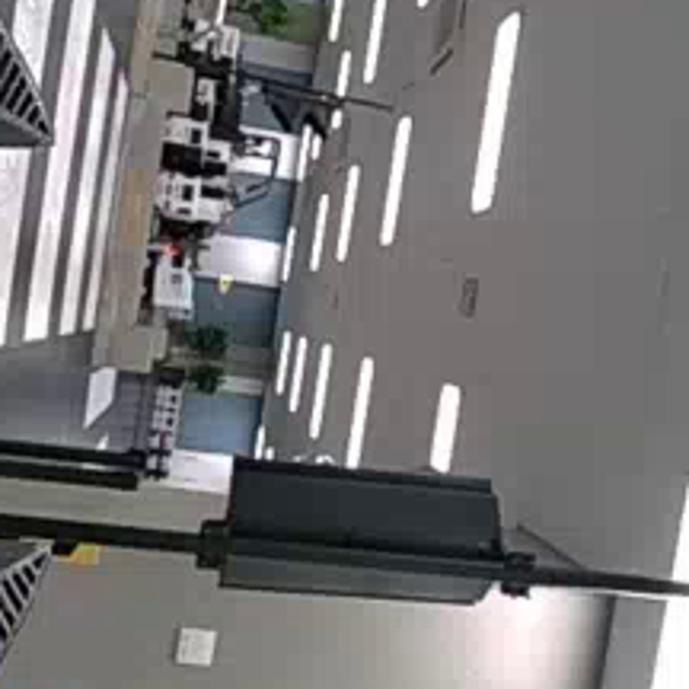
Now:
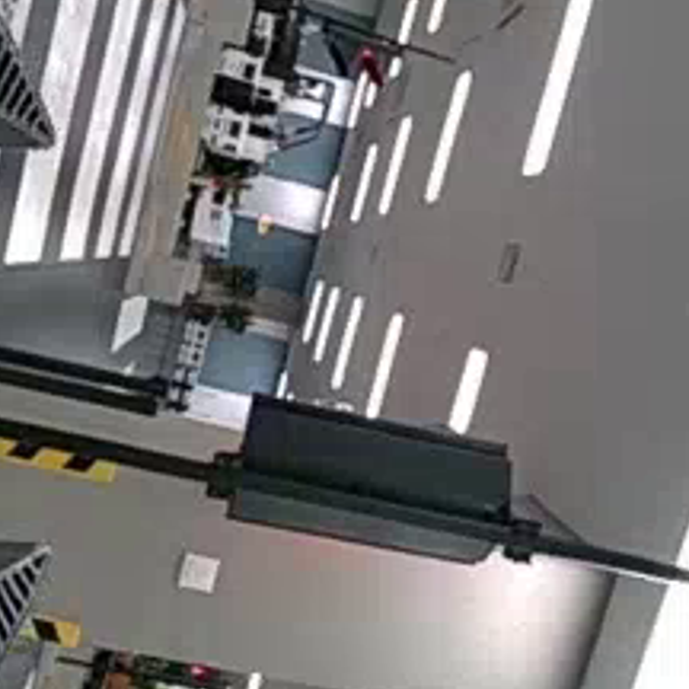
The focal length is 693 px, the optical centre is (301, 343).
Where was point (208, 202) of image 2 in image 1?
[168, 267]
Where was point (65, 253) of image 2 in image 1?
[29, 334]
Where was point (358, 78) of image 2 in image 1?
[302, 132]
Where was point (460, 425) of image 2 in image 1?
[442, 465]
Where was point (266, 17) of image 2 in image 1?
[206, 83]
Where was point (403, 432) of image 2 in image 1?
[387, 478]
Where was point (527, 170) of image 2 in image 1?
[476, 206]
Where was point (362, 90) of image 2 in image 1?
[307, 144]
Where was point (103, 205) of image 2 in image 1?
[63, 282]
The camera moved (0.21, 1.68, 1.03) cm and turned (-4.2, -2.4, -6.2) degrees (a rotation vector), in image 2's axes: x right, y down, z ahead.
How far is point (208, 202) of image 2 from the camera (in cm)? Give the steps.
Match in image 1: (168, 267)
Lens distortion: small
Without the rotation = (168, 267) rotated by (4.2, 2.4, 6.2) degrees = (208, 203)
Disparity in y = 203 - 202 = 1 px, too small to triangulate
Depth ≈ 731.1 cm
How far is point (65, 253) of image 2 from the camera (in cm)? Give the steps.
Match in image 1: (29, 334)
Lens distortion: small
Without the rotation = (29, 334) rotated by (4.2, 2.4, 6.2) degrees = (66, 256)
Disparity in y = 256 - 253 = 3 px, too small to triangulate
Depth ≈ 379.1 cm
